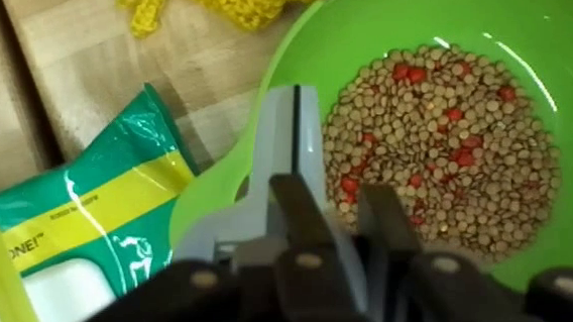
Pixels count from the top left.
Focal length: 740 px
Quick one: depth of the clip @ (278,134)?
=> 19.3 cm
Which has the larger distance to the camera, point (143,309) or point (245,176)?
=> point (245,176)
Please tell me the depth of point (96,78) as seen from the camera.
=> 38.9 cm
Give the depth of point (132,141) relative to the camera.
=> 35.9 cm
Point (143,204) is it farther from camera than point (303,143)? Answer yes or no.
=> yes
